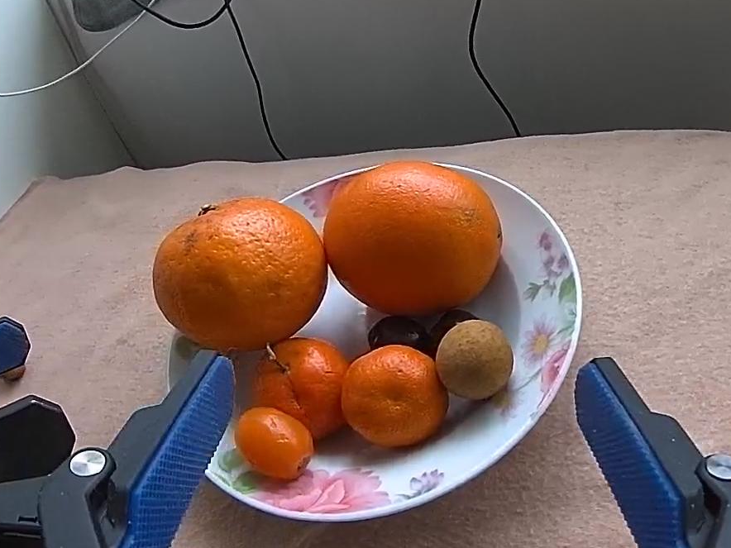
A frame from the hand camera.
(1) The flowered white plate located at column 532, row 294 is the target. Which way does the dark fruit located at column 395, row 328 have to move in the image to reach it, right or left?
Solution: right
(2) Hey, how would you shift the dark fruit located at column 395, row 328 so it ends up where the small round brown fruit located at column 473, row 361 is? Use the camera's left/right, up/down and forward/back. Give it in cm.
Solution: right: 2.5 cm, down: 0.3 cm, back: 4.2 cm
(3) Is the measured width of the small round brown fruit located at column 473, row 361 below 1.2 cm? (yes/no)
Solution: no
